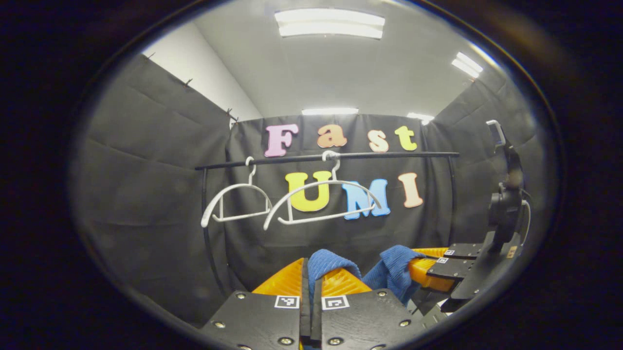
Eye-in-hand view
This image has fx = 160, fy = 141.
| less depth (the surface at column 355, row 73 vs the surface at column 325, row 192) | the surface at column 325, row 192 |
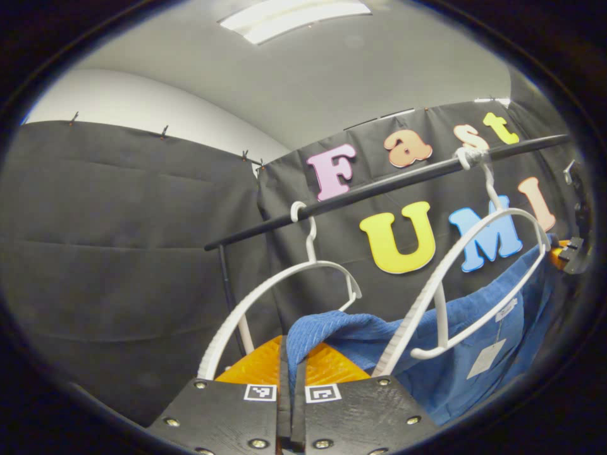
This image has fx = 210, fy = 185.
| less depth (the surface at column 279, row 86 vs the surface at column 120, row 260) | the surface at column 120, row 260 |
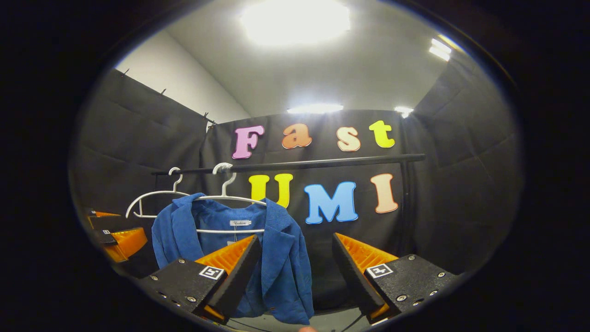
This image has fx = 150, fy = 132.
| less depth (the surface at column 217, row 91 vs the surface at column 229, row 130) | the surface at column 229, row 130 |
